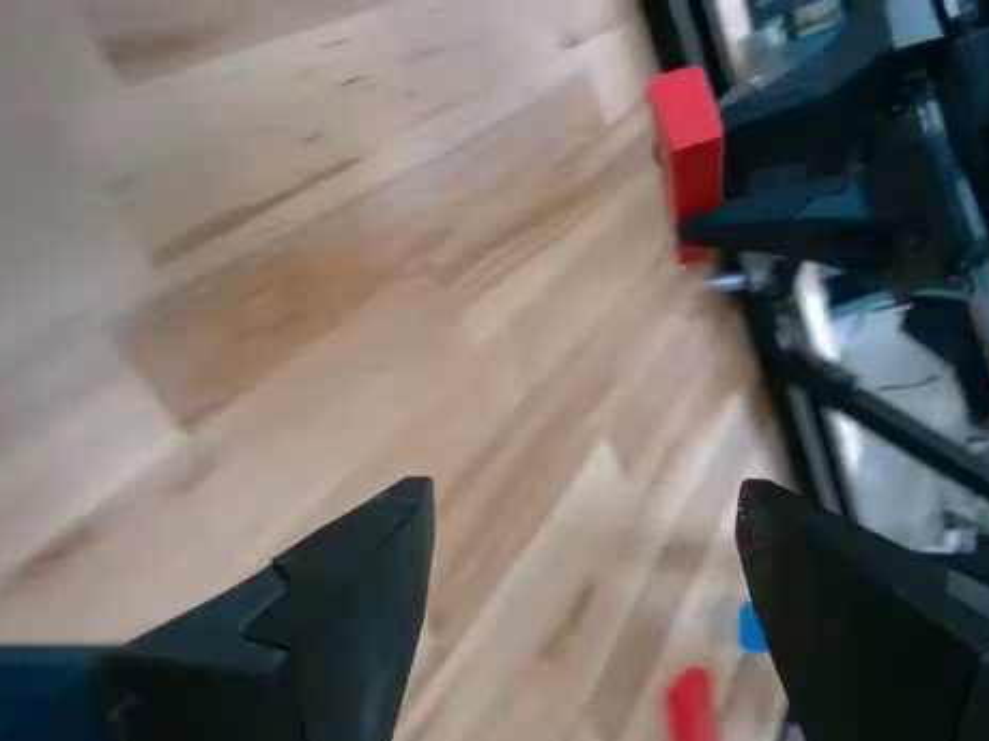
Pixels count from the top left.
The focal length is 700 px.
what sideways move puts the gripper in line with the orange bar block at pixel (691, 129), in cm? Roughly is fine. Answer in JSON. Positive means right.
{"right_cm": 4}

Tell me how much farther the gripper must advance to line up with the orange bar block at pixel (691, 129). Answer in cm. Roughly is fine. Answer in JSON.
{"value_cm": 13}

